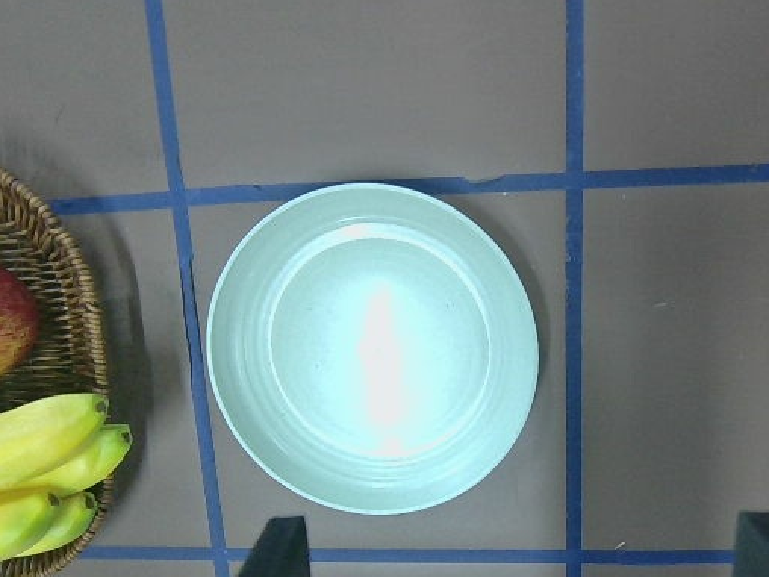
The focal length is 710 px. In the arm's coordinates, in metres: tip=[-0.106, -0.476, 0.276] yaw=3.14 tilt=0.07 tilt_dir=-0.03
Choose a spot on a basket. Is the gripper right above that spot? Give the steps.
Basket: pixel (61, 299)
Going straight down, the gripper lands at: (528, 336)
Error right in the image ~ -0.289 m
Error up in the image ~ 0.024 m
Image right, in the arm's axes = (cos(yaw), sin(yaw)) = (cos(3.14), sin(3.14)) = (-1.000, 0.002)
Image up, in the arm's axes = (-sin(yaw), cos(yaw)) = (-0.002, -1.000)
Move = error right * image right + error up * image up = -0.289 * (-1.000, 0.002) + 0.024 * (-0.002, -1.000) = (0.289, -0.025) m
Target = tip + move = (-0.106, -0.476) + (0.289, -0.025) = (0.183, -0.501) m
Distance to move = sqrt(0.289**2 + (-0.025)**2) = 0.290 m
Lined up (within 0.02 m)? 0.290 >= 0.02, so no
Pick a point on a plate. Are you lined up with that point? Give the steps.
Plate: pixel (374, 347)
Going straight down, the gripper lands at: (528, 336)
Error right in the image ~ -0.094 m
Error up in the image ~ -0.009 m
Image right, in the arm's axes = (cos(yaw), sin(yaw)) = (cos(3.14), sin(3.14)) = (-1.000, 0.002)
Image up, in the arm's axes = (-sin(yaw), cos(yaw)) = (-0.002, -1.000)
Move = error right * image right + error up * image up = -0.094 * (-1.000, 0.002) + (-0.009) * (-0.002, -1.000) = (0.094, 0.009) m
Target = tip + move = (-0.106, -0.476) + (0.094, 0.009) = (-0.012, -0.467) m
Distance to move = sqrt(0.094**2 + 0.009**2) = 0.094 m
Lined up (within 0.02 m)? 0.094 >= 0.02, so no
